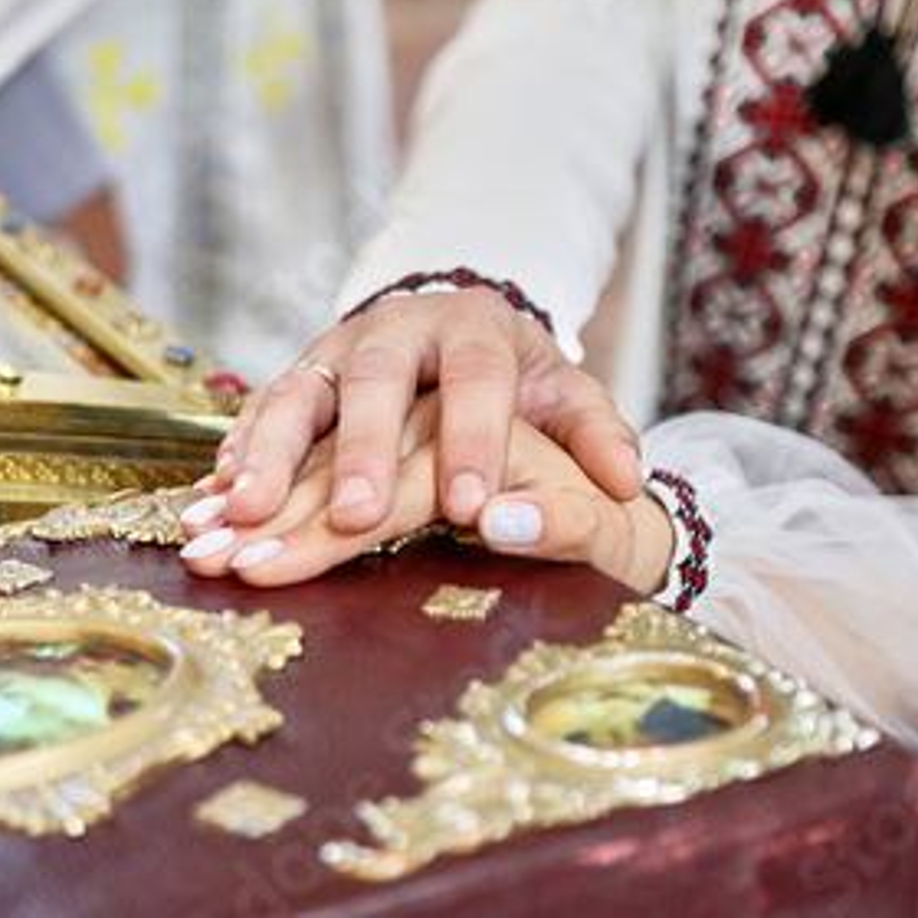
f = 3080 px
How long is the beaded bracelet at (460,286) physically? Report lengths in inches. 3
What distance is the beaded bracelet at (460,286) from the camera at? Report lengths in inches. 41
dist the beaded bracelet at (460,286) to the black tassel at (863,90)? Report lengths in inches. 9
